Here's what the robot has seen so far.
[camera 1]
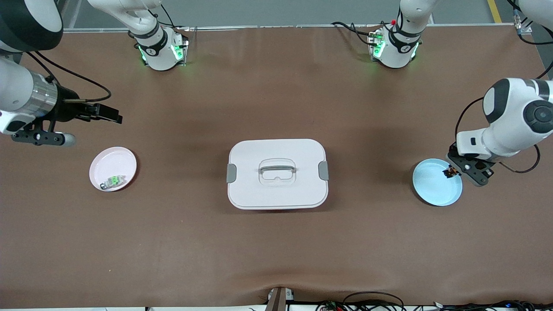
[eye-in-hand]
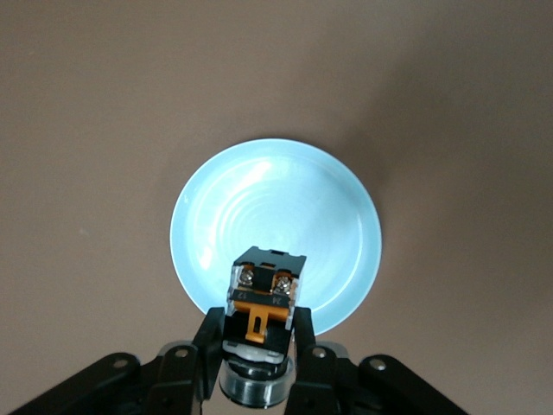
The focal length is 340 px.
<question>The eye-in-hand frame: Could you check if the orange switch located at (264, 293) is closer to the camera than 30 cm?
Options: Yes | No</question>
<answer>Yes</answer>
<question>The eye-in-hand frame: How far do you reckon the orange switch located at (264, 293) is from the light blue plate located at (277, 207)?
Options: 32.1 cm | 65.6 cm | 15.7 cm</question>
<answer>15.7 cm</answer>
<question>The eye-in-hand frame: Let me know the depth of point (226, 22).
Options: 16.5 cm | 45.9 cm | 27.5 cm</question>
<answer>27.5 cm</answer>
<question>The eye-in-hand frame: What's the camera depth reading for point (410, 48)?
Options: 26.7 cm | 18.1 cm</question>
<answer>26.7 cm</answer>
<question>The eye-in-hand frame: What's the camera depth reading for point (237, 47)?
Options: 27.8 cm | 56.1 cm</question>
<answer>27.8 cm</answer>
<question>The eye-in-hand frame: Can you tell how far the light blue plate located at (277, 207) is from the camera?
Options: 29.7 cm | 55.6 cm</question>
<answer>29.7 cm</answer>
